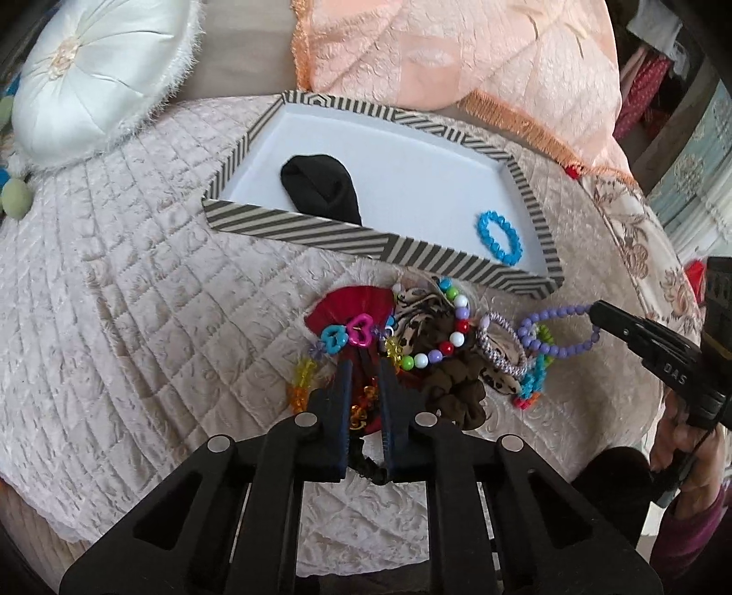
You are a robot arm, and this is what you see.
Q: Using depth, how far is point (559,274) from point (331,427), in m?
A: The distance is about 0.264 metres.
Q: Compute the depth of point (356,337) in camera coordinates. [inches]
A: 6.4 inches or so.
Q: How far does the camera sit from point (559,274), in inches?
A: I'd estimate 9.1 inches.
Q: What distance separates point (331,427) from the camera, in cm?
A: That's 7.7 centimetres.
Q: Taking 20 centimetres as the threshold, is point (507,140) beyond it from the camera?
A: yes
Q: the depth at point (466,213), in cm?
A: Roughly 28.3 centimetres from the viewpoint.
